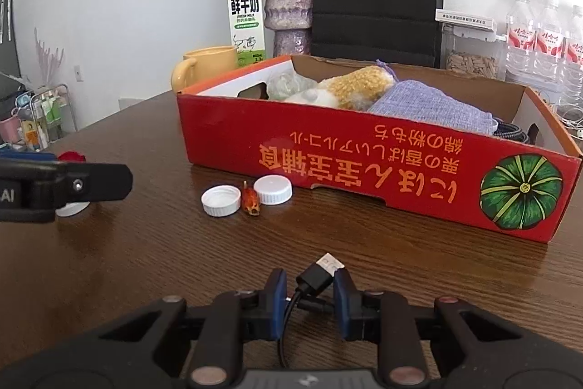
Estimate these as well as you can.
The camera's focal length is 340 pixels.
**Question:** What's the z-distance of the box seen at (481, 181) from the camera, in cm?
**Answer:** About 20.3 cm.

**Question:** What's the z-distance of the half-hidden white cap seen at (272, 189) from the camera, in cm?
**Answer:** About 25.4 cm.

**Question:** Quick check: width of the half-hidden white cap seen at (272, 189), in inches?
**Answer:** My estimate is 1.0 in.

